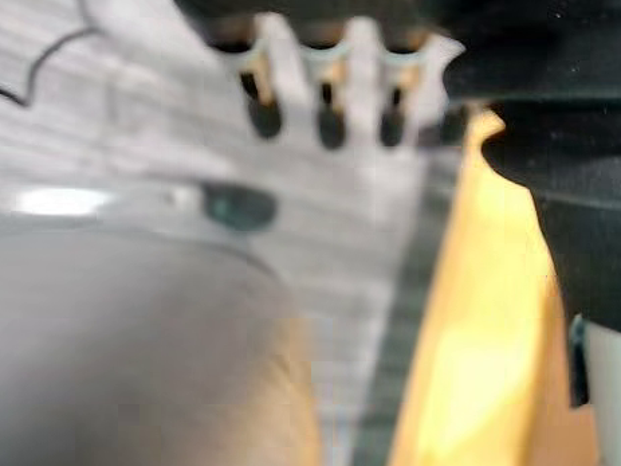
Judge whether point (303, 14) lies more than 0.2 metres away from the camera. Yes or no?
No.
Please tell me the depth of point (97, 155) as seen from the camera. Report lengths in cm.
50.1 centimetres.
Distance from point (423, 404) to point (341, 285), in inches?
8.2 inches.
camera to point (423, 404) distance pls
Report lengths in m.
0.463 metres.
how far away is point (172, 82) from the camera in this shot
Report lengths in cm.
51.7 centimetres.
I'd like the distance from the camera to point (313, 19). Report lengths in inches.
3.5 inches.
